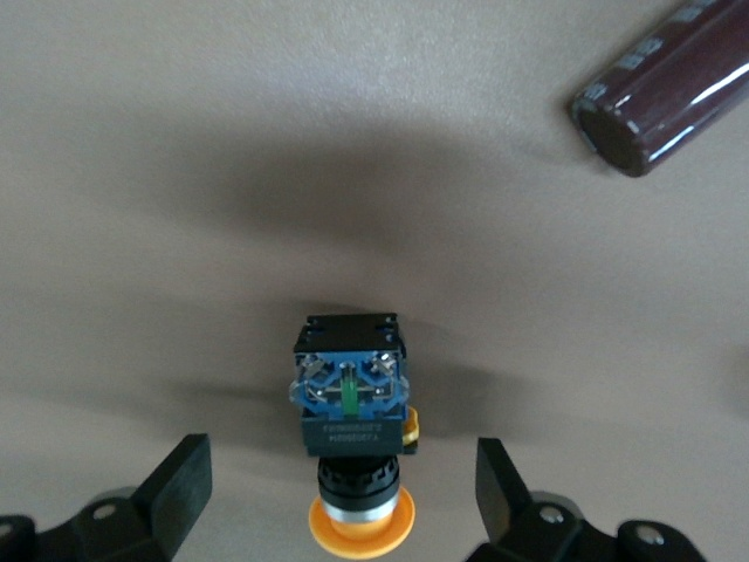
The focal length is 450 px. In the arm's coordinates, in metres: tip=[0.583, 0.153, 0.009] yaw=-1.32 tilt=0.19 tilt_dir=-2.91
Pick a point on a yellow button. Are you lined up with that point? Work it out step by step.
Yellow button: at (351, 439)
Going straight down, the gripper lands at: (347, 447)
Gap right in the picture: about 0.003 m
Gap up in the picture: about 0.015 m
Picture right, in the arm's axes = (cos(yaw), sin(yaw)) = (cos(-1.32), sin(-1.32)) = (0.248, -0.969)
Picture up, in the arm's axes = (-sin(yaw), cos(yaw)) = (0.969, 0.248)
Move = gap right * picture right + gap up * picture up = 0.003 * (0.248, -0.969) + 0.015 * (0.969, 0.248) = (0.015, 0.001) m
Goal = tip + move = (0.583, 0.153) + (0.015, 0.001) = (0.598, 0.154) m
Distance to move = sqrt(0.015^2 + 0.001^2) = 0.015 m
Lined up (within 0.02 m)? 0.015 < 0.02, so yes
